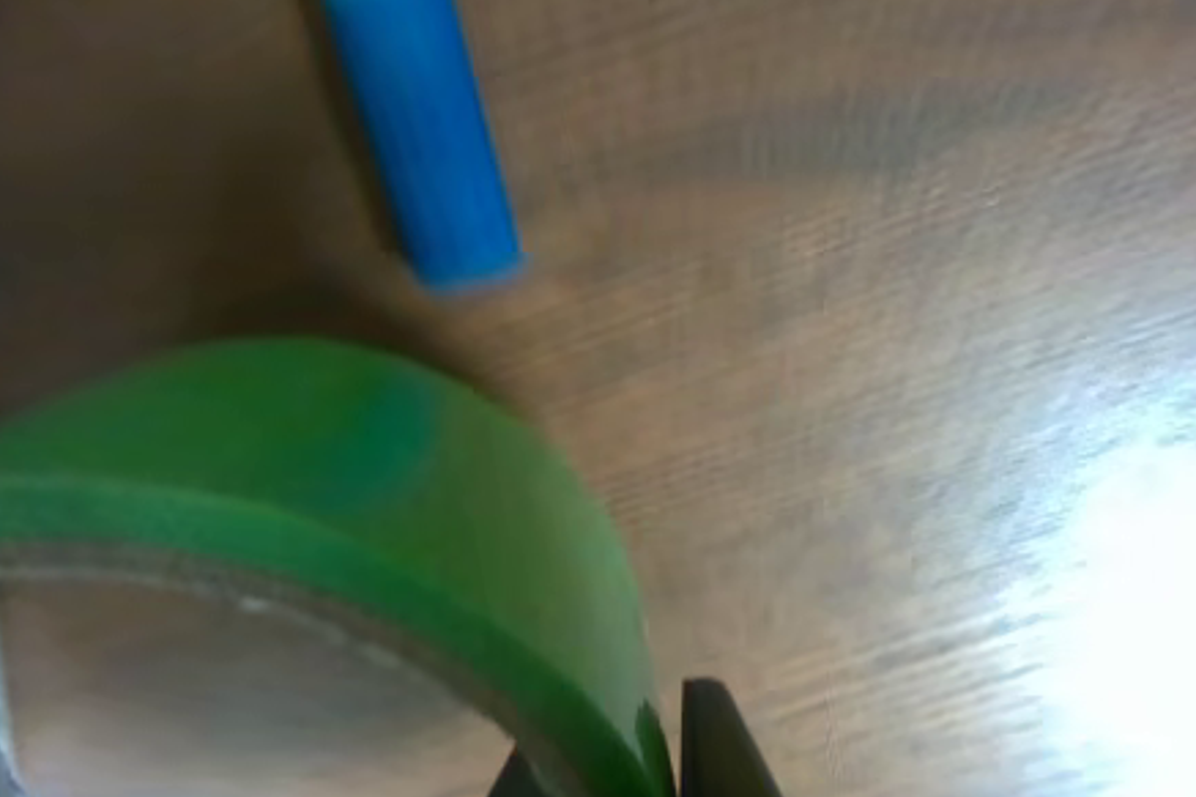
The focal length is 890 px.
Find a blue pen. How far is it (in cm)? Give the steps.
Position in the image: (379, 15)
Opposite edges: (358, 103), (471, 67)
Apparent size = √((471 - 358)² + (103 - 67)²) = 119 px
Physical size ≈ 1.5 cm
Distance = focal length × physical size / apparent size = 890 × 1.5 / 119 = 11.2 cm
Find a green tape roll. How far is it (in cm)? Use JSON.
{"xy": [280, 472], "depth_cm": 6.7}
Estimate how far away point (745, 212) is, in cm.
12.4
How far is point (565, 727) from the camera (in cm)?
6.6
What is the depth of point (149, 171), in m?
0.124
